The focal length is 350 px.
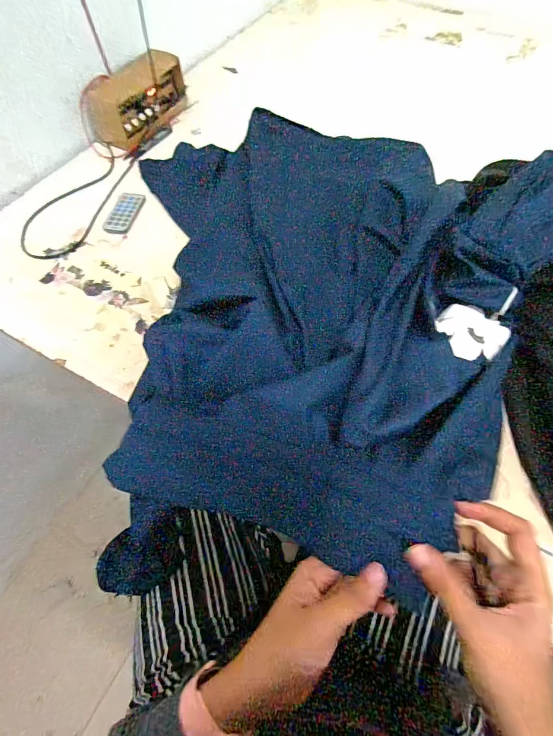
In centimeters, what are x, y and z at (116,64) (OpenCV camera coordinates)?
(-27.8, -52.8, 61.5)

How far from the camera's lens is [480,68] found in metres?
0.765

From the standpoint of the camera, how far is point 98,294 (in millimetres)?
478

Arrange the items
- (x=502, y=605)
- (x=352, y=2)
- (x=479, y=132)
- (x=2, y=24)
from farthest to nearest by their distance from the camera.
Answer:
(x=352, y=2), (x=479, y=132), (x=2, y=24), (x=502, y=605)

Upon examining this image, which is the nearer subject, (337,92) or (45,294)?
(45,294)

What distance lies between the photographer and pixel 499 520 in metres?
0.258

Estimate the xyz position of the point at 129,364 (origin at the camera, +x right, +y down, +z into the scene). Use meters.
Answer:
(-0.179, -0.005, 0.430)

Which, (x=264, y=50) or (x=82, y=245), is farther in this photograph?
(x=264, y=50)

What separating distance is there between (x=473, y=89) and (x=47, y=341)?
959 millimetres

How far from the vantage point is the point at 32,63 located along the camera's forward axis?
20.74 inches

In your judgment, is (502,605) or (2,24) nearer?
(502,605)

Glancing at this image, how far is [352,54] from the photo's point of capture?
2.678 ft

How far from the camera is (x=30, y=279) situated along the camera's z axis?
0.495 m

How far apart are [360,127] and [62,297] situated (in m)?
0.657

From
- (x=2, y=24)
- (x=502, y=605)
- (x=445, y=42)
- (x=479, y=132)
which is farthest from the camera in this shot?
(x=445, y=42)

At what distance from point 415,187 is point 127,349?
17.13 inches

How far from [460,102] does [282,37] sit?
0.445 meters

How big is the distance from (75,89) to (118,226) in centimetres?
27.2

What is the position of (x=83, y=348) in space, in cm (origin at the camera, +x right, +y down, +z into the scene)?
(-24.4, -2.5, 44.7)

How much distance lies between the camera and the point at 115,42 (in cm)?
60.1

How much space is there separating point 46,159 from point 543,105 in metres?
0.959

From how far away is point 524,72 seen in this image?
75.1 cm

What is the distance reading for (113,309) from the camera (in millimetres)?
470
